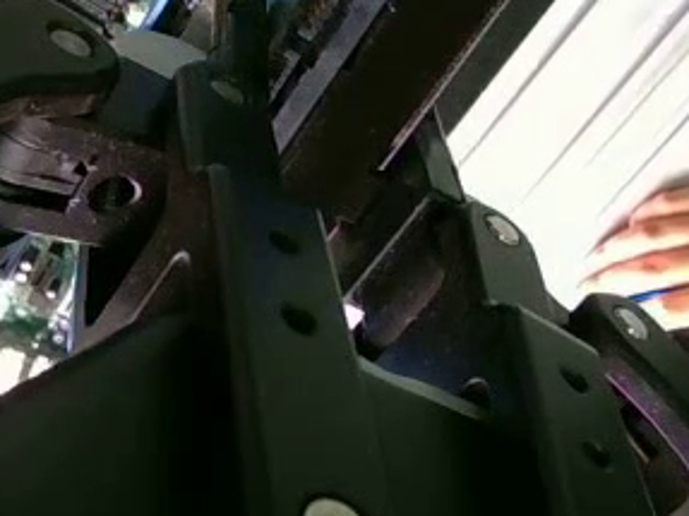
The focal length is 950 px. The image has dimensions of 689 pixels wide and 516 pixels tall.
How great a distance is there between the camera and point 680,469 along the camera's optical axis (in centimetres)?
11.3

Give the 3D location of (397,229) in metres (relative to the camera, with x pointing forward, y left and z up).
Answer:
(0.133, -0.007, 0.004)

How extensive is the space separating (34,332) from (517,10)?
0.36 metres

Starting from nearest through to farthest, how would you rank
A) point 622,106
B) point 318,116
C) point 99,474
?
point 99,474, point 318,116, point 622,106

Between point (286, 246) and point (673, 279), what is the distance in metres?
0.43

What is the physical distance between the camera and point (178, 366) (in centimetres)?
8.3

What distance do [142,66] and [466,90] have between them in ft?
0.57

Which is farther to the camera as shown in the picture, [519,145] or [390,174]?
[519,145]

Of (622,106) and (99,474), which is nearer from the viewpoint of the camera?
(99,474)

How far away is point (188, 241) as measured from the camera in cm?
9.4

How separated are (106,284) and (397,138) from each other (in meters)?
0.04

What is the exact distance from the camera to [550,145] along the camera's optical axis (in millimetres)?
498

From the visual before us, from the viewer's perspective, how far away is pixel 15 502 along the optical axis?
0.07 m

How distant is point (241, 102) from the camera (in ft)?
0.37

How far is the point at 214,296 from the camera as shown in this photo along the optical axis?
0.277 ft

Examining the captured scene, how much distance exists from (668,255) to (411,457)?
0.44 metres

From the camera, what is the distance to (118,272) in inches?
4.50

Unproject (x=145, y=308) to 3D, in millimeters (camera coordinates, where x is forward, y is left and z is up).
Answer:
(100, 21, -5)

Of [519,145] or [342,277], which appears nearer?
[342,277]

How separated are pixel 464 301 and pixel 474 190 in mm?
401

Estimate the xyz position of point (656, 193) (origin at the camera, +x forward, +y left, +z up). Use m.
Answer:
(0.517, -0.163, 0.035)

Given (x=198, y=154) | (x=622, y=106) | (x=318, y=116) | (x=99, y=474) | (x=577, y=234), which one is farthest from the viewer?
(x=577, y=234)

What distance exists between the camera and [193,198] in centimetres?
9.6
